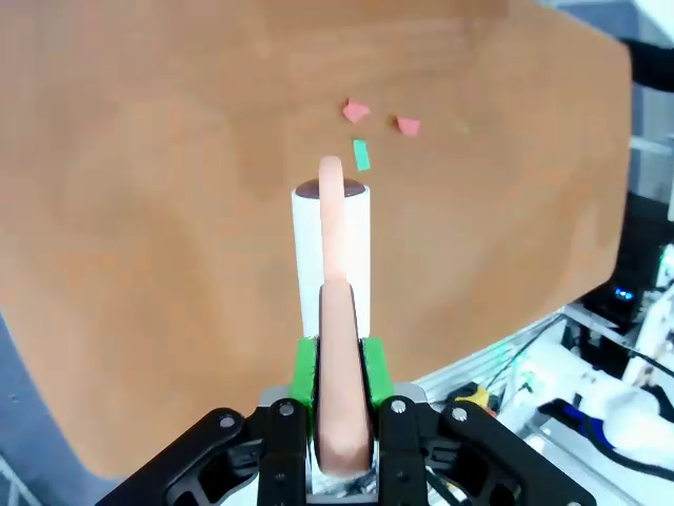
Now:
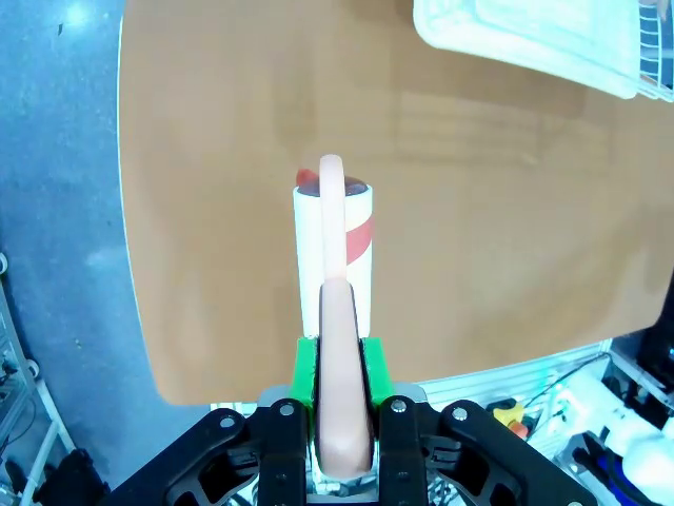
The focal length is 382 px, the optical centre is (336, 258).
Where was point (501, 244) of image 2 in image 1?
[442, 229]
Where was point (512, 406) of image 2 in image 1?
[474, 391]
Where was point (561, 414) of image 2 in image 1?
[527, 386]
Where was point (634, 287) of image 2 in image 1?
[586, 246]
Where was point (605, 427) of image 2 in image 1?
[576, 394]
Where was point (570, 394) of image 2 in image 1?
[532, 365]
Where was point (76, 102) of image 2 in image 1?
out of view
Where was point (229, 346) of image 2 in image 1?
[145, 407]
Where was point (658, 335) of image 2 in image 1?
hidden
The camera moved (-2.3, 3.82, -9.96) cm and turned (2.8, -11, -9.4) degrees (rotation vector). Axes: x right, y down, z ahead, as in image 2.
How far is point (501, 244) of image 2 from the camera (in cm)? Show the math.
Same point in image 1: (442, 229)
Lens distortion: too large to triangulate
Depth ~ 56.4 cm
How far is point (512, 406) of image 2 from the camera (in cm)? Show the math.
Same point in image 1: (474, 391)
Lens distortion: too large to triangulate
Depth ~ 79.7 cm
